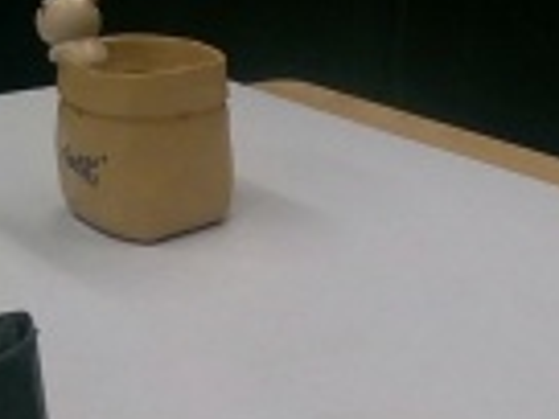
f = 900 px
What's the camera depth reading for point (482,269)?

About 0.391 m.

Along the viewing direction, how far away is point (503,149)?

Roughly 0.609 m from the viewpoint.

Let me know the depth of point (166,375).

0.307 m or so.

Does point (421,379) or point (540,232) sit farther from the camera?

My answer is point (540,232).

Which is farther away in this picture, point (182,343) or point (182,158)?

Point (182,158) sits farther back.

